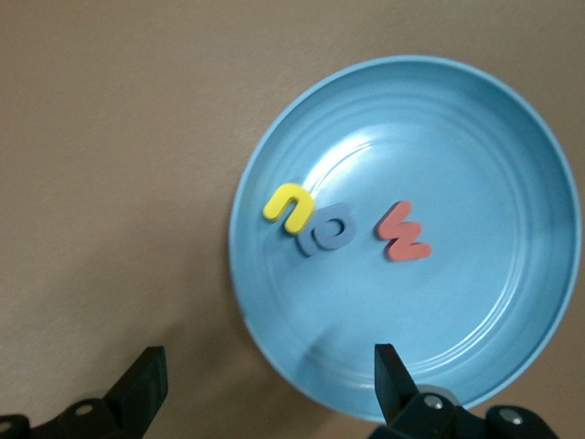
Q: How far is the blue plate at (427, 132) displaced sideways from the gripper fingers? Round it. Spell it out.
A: right by three inches
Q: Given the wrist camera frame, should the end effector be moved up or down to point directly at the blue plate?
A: up
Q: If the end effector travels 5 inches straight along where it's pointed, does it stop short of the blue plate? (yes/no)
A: no
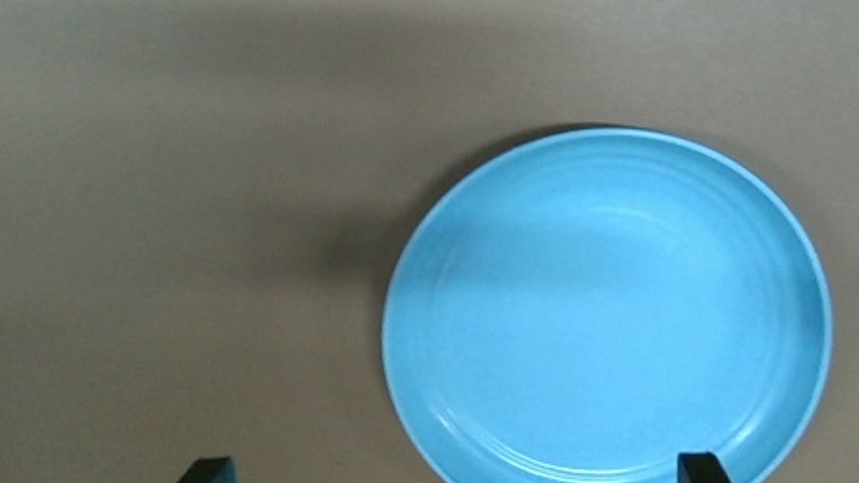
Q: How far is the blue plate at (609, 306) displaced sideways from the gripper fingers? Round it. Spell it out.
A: right by two inches
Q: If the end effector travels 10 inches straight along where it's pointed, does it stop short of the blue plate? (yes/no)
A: no
